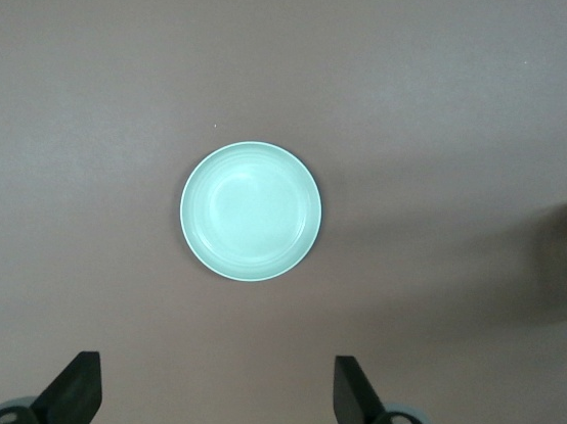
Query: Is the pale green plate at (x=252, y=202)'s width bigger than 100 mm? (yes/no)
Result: yes
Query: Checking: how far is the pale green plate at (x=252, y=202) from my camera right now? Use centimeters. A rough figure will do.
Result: 54
